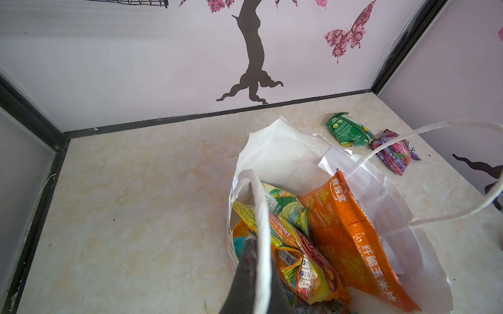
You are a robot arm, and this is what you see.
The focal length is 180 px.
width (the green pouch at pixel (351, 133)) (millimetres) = 91
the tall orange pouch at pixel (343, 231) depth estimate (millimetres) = 210
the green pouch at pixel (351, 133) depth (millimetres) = 570
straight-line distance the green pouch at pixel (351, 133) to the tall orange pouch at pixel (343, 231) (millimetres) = 442
